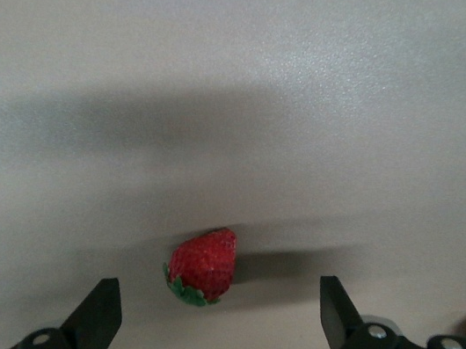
Please check if the strawberry's width goes beyond 6 centimetres. Reply YES or NO.

NO

Checking: how far is the strawberry from my camera right now (centimeters)? A rough figure will do. Digits only.

16

